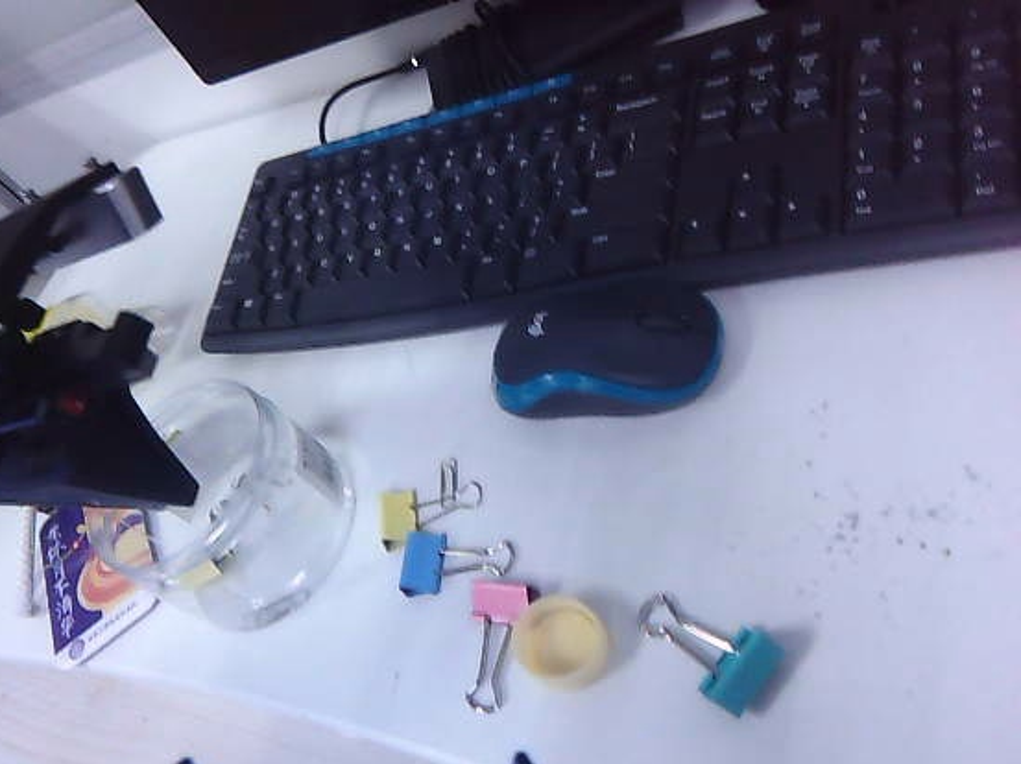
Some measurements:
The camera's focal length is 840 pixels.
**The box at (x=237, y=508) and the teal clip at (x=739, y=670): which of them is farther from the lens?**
The box lies farther out.

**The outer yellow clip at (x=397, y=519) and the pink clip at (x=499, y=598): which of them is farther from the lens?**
The outer yellow clip lies farther out.

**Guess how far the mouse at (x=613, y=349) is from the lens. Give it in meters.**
It's roughly 0.329 m from the lens.

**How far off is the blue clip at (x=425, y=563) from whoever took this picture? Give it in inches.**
It's roughly 13.8 in from the lens.

